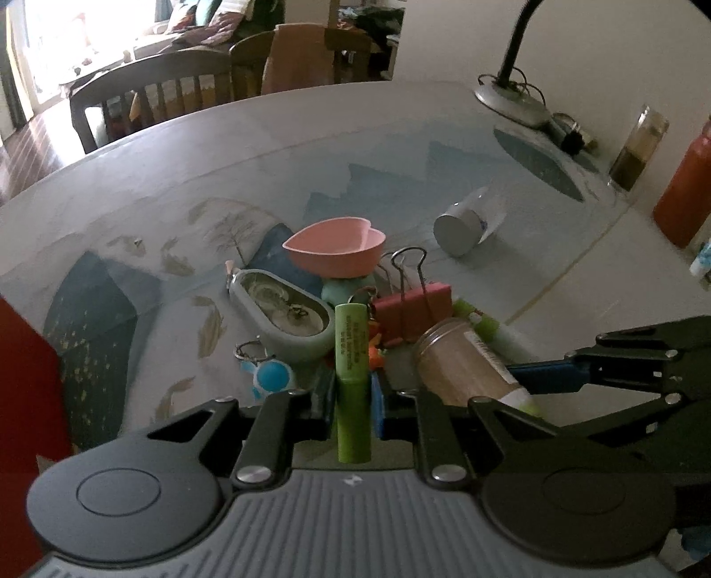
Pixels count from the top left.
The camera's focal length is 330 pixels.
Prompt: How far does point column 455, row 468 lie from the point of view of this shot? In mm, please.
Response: 60

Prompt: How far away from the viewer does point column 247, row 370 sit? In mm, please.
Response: 200

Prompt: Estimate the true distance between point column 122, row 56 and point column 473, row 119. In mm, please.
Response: 3170

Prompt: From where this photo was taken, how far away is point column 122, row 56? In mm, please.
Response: 1797

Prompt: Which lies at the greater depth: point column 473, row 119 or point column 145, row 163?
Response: point column 473, row 119

